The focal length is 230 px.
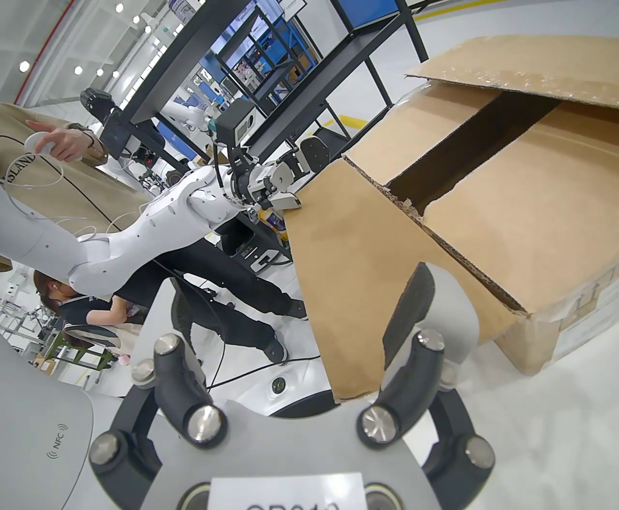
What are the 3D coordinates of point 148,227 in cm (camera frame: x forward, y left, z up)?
(44.2, 29.1, 5.3)

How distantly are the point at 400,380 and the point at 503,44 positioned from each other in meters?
0.368

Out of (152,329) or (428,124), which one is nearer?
(152,329)

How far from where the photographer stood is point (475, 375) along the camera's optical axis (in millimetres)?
243

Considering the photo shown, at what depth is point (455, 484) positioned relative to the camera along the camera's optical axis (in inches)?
2.21

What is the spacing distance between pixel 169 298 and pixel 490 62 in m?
0.341

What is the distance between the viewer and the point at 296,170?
39.7 centimetres

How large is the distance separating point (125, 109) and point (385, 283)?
2.555 ft

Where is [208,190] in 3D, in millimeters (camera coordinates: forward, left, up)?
(436, 174, 121)

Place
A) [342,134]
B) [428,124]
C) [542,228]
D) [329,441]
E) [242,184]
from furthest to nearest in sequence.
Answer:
[342,134]
[242,184]
[428,124]
[542,228]
[329,441]

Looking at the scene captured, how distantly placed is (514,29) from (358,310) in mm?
2391

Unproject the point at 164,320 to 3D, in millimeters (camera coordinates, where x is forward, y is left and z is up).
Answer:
(89, 52, -25)

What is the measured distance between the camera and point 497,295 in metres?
0.132

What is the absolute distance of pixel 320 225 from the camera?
0.270m

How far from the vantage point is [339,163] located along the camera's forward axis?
0.326 meters

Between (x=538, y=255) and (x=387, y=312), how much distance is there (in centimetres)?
9.4

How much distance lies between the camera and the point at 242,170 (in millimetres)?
394

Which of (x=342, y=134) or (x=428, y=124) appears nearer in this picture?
(x=428, y=124)

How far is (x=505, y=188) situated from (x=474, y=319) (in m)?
0.147

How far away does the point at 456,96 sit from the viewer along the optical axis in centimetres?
24.2

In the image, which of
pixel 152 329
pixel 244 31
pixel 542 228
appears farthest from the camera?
pixel 244 31

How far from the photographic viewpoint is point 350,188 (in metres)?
0.276

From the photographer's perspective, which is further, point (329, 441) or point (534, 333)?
point (534, 333)
